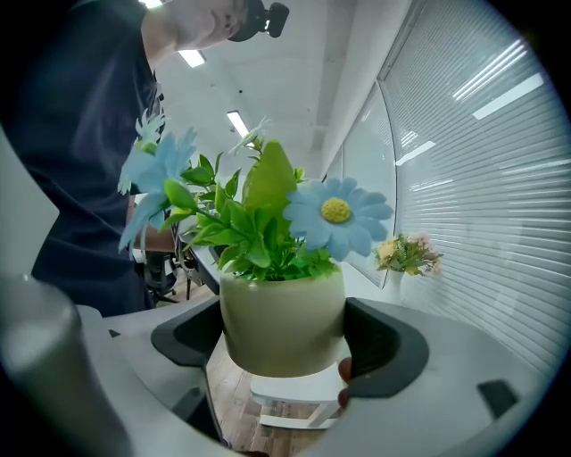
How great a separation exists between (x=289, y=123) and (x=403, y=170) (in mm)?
2224

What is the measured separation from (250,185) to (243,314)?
80mm

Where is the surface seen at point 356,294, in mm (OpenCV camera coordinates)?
(332, 316, 565)

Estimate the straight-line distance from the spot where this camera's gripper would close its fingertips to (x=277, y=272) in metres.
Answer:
0.04

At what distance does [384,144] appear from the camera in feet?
2.22

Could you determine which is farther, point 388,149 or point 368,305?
point 388,149

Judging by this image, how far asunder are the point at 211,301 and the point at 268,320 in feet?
0.16

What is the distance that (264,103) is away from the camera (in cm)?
160.5

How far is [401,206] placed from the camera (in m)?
0.58

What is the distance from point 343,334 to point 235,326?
0.258 ft

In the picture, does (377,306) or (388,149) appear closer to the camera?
(377,306)

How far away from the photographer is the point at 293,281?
73 mm

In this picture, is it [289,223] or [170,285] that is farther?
[170,285]

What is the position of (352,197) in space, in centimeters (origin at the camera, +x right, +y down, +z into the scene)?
(4.2, -2.0, 8.0)

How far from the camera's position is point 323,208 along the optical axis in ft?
0.25

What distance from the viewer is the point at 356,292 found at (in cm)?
59.4

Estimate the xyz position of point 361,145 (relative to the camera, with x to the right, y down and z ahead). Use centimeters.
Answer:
(66.9, -74.0, 100.4)

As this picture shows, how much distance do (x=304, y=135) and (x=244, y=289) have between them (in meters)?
2.94

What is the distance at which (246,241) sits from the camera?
0.08 metres

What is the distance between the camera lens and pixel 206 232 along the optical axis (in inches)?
2.92

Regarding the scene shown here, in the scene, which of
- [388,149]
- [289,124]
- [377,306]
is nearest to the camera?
[377,306]

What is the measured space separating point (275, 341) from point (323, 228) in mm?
74

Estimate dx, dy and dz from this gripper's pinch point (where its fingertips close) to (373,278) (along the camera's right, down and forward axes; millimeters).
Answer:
(574, 276, 661)

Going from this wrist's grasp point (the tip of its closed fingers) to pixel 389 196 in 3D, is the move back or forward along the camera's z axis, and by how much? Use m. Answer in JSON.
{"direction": "forward", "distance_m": 0.577}

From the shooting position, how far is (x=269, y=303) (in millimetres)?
69

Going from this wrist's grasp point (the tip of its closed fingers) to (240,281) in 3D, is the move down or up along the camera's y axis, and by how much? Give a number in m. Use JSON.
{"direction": "up", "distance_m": 0.021}

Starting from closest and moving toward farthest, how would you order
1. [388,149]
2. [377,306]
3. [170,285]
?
[377,306]
[388,149]
[170,285]
